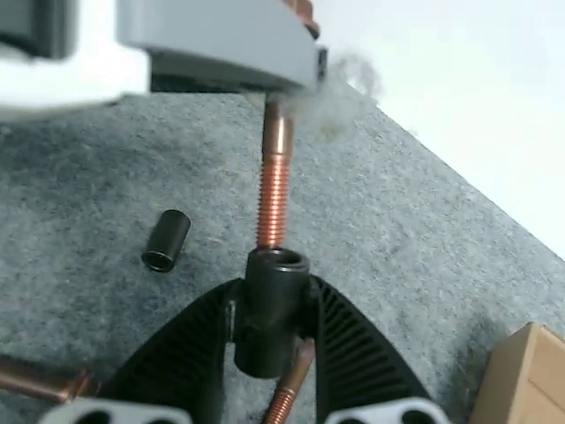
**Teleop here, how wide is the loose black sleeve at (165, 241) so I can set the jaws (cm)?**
1.8

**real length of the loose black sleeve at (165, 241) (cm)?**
3.7

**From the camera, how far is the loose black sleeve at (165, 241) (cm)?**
21.3

